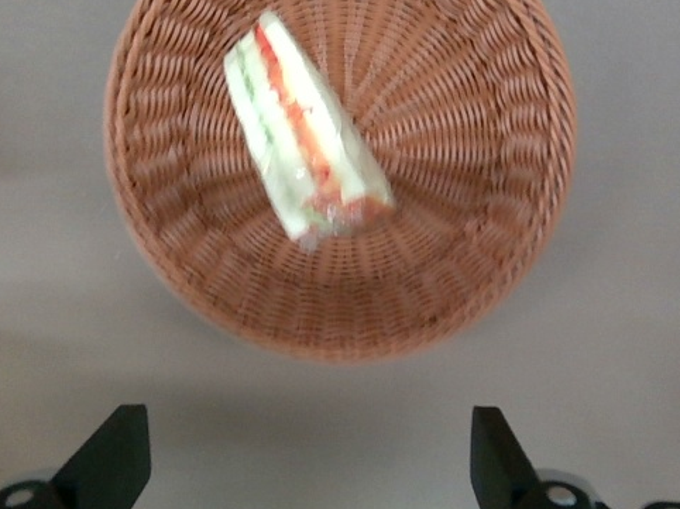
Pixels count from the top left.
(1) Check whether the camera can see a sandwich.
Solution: Yes
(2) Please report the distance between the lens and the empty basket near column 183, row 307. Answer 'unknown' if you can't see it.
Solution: unknown
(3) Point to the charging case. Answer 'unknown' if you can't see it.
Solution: unknown
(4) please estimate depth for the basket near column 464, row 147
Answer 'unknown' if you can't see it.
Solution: 37.4 centimetres
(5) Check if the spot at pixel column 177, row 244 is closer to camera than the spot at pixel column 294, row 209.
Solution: No
